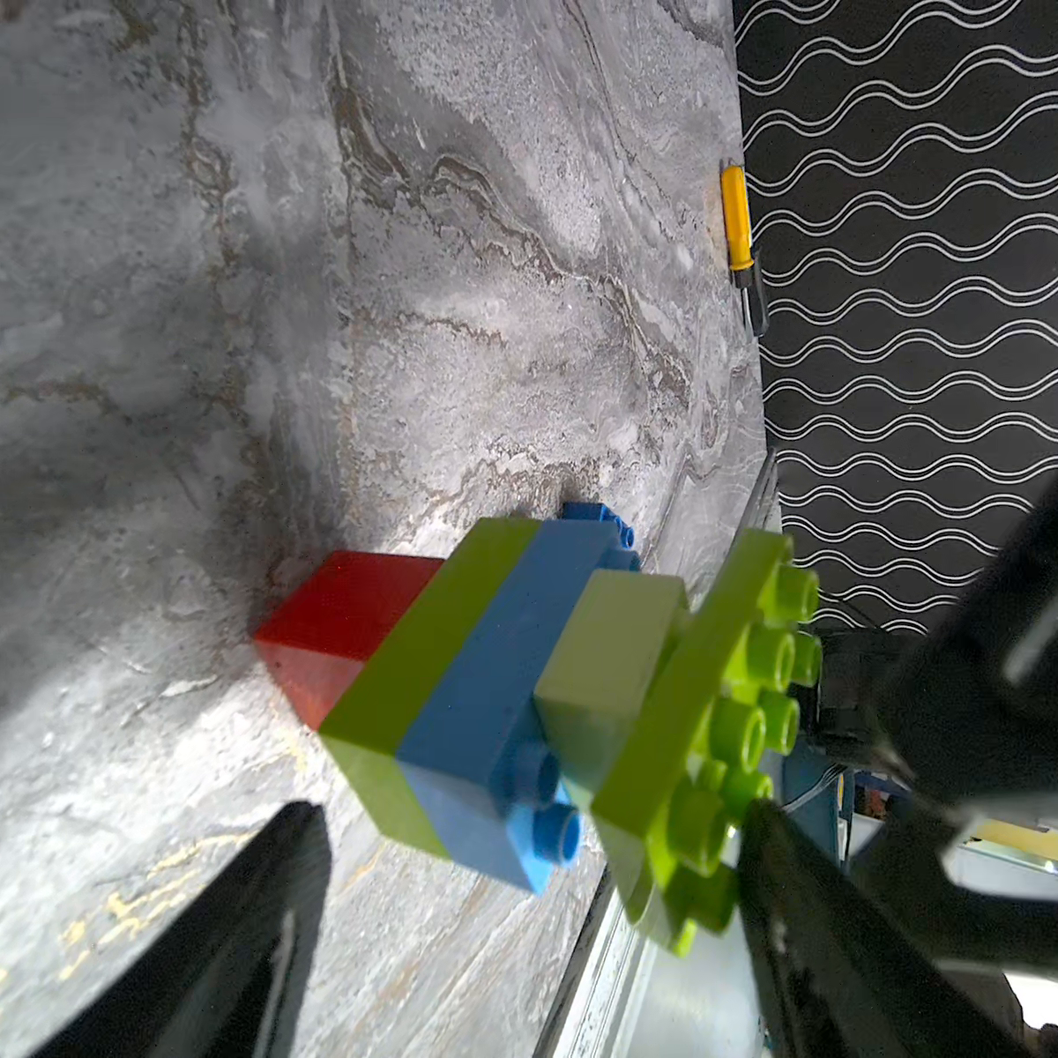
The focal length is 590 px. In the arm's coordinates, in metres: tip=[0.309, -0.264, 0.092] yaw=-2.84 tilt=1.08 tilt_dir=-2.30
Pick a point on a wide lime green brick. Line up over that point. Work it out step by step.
Wide lime green brick: pixel (698, 732)
Spot straight below the gripper: (535, 834)
Error right in the image ~ 0.002 m
Error up in the image ~ 0.019 m
Image right, in the arm's axes = (cos(yaw), sin(yaw)) = (cos(-2.84), sin(-2.84)) = (-0.955, -0.297)
Image up, in the arm's axes = (-sin(yaw), cos(yaw)) = (0.297, -0.955)
Move = error right * image right + error up * image up = 0.002 * (-0.955, -0.297) + 0.019 * (0.297, -0.955) = (0.004, -0.019) m
New position = tip + move = (0.309, -0.264) + (0.004, -0.019) = (0.313, -0.283) m
Distance to move = sqrt(0.004**2 + (-0.019)**2) = 0.019 m
Already lined up (within 0.02 m)? 0.019 < 0.02, so yes
